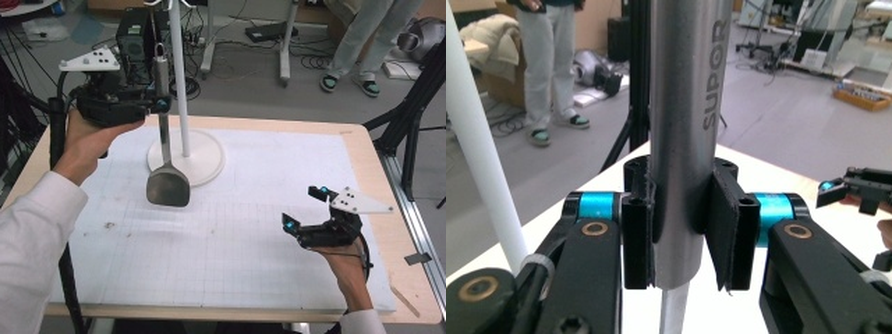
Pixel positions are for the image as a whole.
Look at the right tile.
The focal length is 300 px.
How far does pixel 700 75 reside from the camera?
75 millimetres

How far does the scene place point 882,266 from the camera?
322 mm

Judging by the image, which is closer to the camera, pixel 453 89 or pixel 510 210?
pixel 453 89

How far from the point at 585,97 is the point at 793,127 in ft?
5.112

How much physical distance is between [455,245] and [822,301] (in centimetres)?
144.0

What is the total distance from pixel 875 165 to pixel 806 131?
475 millimetres

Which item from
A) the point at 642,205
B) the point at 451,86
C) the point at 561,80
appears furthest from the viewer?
the point at 561,80

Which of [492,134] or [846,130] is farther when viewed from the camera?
[846,130]

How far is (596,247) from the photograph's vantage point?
64 mm

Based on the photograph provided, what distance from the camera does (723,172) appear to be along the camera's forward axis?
0.094 m

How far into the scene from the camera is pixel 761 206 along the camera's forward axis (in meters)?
0.083

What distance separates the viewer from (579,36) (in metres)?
2.822

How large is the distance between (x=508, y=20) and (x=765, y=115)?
1.893 meters

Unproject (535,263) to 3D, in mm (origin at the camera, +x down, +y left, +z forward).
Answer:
(21, 29, 64)

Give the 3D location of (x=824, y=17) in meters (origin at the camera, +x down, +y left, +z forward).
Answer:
(-1.580, -1.631, 3.276)

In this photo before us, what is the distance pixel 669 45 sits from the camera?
7.2cm

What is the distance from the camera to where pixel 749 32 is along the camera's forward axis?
14.463 ft

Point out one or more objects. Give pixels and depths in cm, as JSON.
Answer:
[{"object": "spatula", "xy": [680, 139], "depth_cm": 8.1}]
